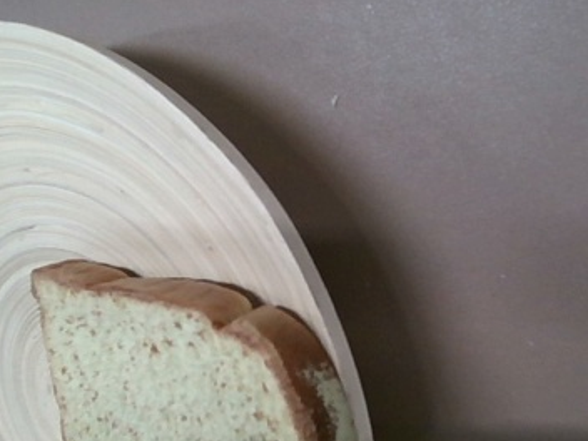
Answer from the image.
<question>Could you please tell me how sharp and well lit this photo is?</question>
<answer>The photo is a little soft and grainy, with muted lighting and a dark shadow on the surface.</answer>
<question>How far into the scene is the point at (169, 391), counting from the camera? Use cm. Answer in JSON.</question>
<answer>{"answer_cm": 20.0}</answer>
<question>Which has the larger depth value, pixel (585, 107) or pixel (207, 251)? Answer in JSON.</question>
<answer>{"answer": "pixel (207, 251)"}</answer>
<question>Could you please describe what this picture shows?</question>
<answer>Sliced bread with a brown crust rests on a round, pale plate or board with ring patterns, set on a plain brownish-grey surface.</answer>
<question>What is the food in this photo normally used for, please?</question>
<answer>Eating, such as for toast or sandwiches.</answer>
